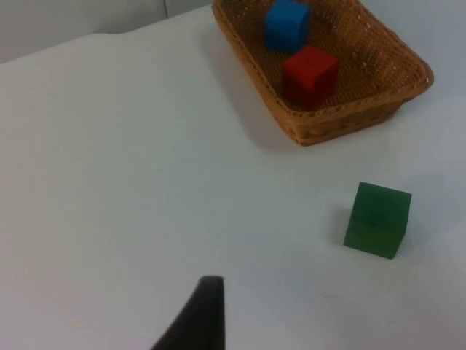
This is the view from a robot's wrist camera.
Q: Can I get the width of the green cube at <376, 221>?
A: 50 mm
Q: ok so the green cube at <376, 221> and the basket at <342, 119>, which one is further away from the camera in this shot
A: the basket
